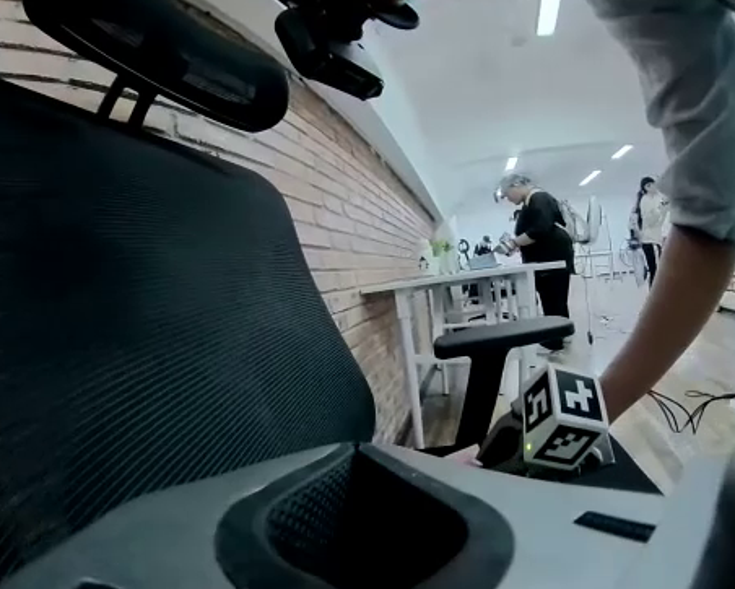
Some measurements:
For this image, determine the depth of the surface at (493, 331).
Estimated at 45 cm.

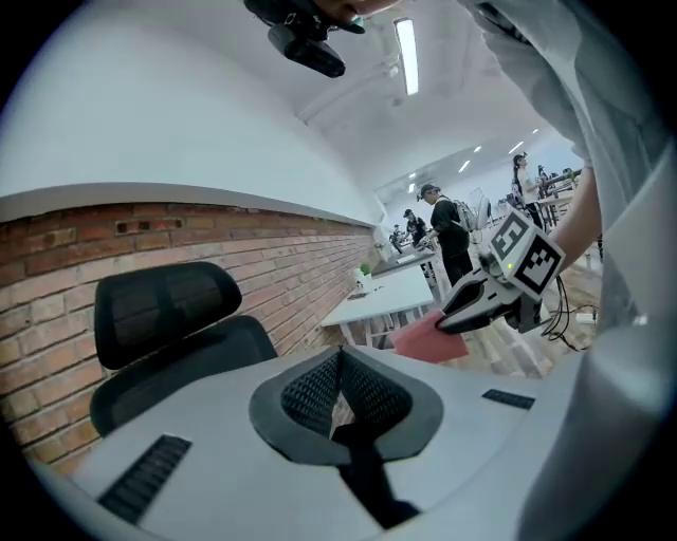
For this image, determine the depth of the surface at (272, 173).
Estimated at 84 cm.

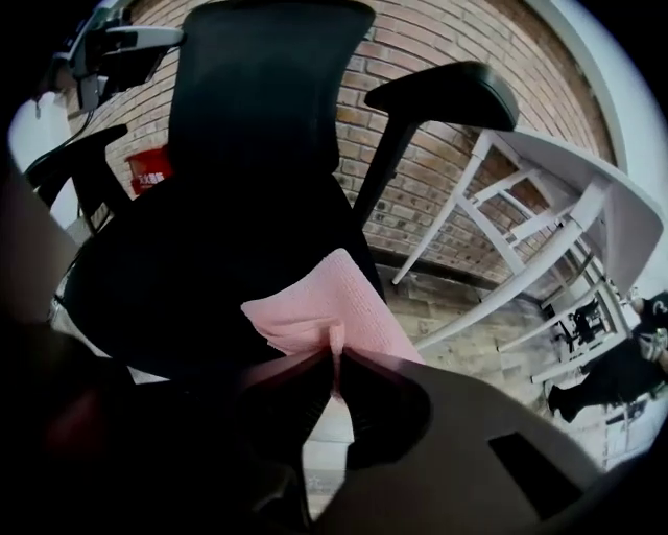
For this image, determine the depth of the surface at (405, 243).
Estimated at 84 cm.

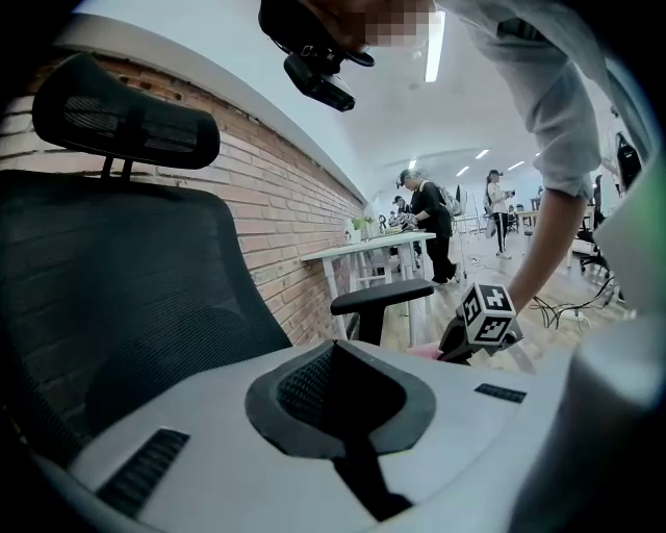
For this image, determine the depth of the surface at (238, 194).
Estimated at 52 cm.

